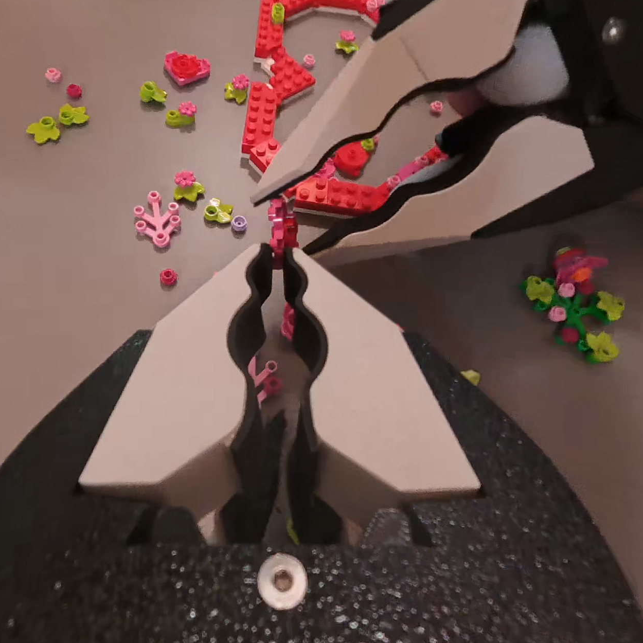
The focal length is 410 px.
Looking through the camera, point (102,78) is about 212 millimeters away.
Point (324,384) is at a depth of 83 millimeters.
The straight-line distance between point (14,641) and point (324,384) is 56 millimeters.
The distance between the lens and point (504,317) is 215 millimeters.
